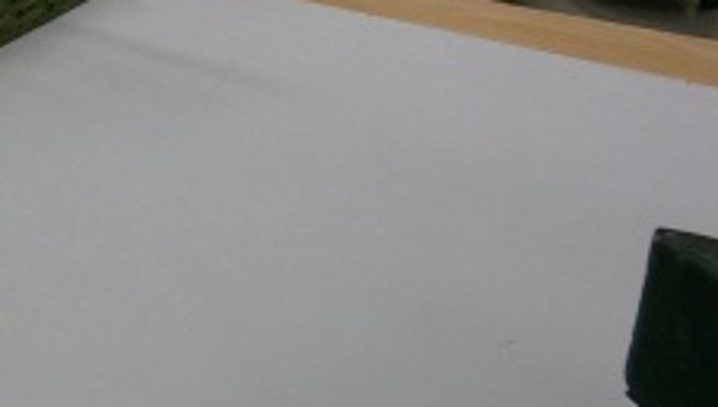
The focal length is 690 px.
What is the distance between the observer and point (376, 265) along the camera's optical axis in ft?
1.004

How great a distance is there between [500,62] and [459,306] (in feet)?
0.652

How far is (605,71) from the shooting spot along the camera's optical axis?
426 mm

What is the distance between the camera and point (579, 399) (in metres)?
0.256

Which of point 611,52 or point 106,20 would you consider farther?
point 106,20

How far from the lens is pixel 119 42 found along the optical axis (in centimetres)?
47.3

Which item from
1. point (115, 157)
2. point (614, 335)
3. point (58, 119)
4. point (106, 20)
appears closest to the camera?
point (614, 335)

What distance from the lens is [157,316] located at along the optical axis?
28.2 cm

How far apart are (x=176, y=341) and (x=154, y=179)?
11.2 cm

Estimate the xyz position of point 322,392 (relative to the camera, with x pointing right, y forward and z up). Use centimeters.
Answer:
(-1.4, 25.7, -7.0)

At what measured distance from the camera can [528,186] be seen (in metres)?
0.347

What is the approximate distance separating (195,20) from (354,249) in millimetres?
265

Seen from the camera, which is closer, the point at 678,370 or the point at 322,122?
the point at 678,370

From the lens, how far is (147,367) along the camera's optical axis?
0.262 m

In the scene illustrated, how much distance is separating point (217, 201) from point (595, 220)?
0.174m

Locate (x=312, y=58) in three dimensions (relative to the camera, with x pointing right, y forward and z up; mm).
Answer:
(-31, 445, 93)

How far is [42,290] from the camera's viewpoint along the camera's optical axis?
0.960 feet

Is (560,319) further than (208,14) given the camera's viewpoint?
No

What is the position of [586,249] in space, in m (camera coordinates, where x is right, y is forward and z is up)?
(0.095, 0.315, -0.020)

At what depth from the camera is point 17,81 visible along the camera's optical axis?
436mm

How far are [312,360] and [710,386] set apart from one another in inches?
7.57

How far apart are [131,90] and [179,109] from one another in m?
0.043

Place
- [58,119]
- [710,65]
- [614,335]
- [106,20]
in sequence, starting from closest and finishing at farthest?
1. [614,335]
2. [58,119]
3. [710,65]
4. [106,20]
